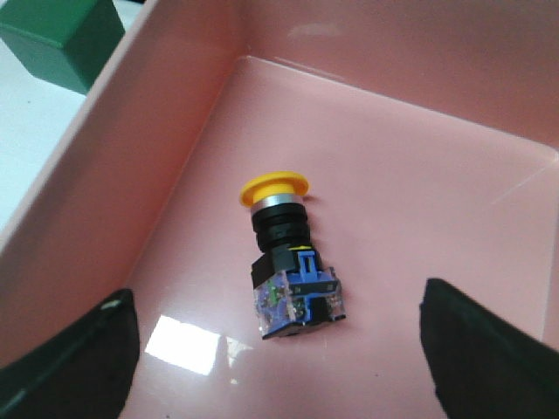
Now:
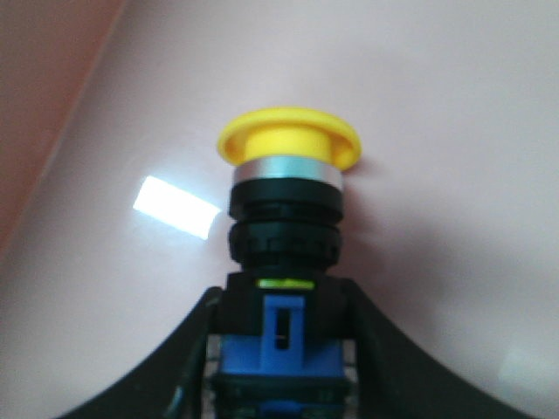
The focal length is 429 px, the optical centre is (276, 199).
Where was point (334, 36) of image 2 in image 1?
[299, 154]
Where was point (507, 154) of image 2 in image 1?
[404, 209]
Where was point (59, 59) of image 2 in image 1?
[159, 176]
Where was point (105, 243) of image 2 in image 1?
[179, 277]
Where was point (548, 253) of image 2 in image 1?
[438, 263]
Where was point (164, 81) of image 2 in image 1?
[208, 185]
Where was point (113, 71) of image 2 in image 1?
[180, 182]
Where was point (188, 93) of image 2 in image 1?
[221, 190]
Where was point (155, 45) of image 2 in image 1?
[202, 167]
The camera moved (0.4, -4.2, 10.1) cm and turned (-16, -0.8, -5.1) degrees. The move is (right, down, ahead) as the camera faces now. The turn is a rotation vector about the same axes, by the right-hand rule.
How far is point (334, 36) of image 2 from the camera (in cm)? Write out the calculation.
Match in image 1: (299, 154)
Lens distortion: small
Without the rotation = (299, 154) rotated by (16, 0.8, 5.1) degrees = (317, 29)
Parallax in x = 317 - 334 = -17 px
Pixels from centre = 317 - 276 = 41 px
Depth = (focal length × move right - pixels from centre × move ahead) / parallax = (429 × 0.4 - 41 × 10.1) / (-17) = (171.6 - 414.1) / (-17) = -242.5 / (-17) = 14.3 cm
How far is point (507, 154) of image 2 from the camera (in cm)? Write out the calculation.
Match in image 1: (404, 209)
Lens distortion: small
Without the rotation = (404, 209) rotated by (16, 0.8, 5.1) degrees = (418, 99)
Parallax in x = 418 - 507 = -89 px
Pixels from centre = 418 - 276 = 142 px
Depth = (focal length × move right - pixels from centre × move ahead) / parallax = (429 × 0.4 - 142 × 10.1) / (-89) = (171.6 - 1434.2) / (-89) = -1262.6 / (-89) = 14.2 cm
